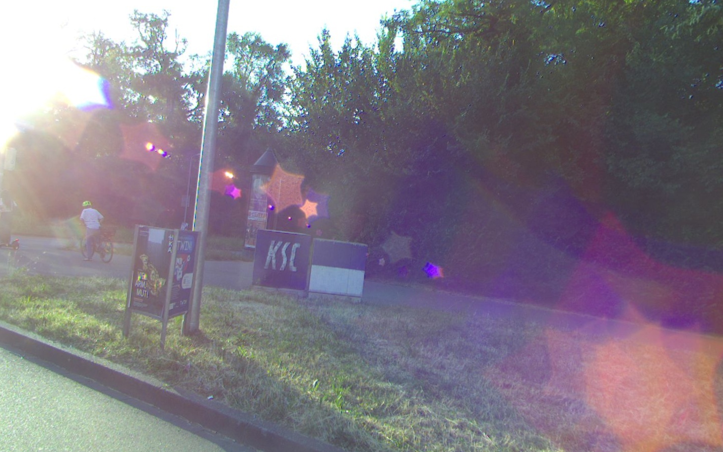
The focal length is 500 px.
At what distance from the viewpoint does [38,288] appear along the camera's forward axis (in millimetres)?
7711

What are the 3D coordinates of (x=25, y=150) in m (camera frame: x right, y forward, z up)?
(-24.36, 35.57, 5.26)

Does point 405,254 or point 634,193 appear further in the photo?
point 405,254

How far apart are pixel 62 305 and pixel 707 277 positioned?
14359 millimetres

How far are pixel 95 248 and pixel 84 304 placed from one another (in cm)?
812

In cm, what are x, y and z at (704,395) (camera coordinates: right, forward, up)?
(385, 562, -184)

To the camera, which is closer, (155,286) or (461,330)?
(155,286)

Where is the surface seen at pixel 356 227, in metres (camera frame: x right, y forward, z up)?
(-0.18, 18.47, -0.05)

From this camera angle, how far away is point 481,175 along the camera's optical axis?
15749 mm

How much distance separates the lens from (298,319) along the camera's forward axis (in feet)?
23.9

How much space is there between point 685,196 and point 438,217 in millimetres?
6932

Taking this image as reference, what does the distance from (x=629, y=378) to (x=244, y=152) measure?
52708 millimetres

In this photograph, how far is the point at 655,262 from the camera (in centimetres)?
1355

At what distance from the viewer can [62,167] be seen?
1613 inches

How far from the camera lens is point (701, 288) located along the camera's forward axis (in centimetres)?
1297

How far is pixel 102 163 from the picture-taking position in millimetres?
38594

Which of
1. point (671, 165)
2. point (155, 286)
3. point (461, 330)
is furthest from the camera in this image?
point (671, 165)

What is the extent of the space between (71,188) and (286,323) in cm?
4054

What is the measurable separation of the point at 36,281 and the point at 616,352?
9502 mm

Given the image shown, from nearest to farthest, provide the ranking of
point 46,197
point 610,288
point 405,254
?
point 610,288 < point 405,254 < point 46,197

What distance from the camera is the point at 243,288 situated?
10.9 metres

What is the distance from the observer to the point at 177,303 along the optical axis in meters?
5.09

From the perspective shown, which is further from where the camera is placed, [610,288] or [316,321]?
[610,288]
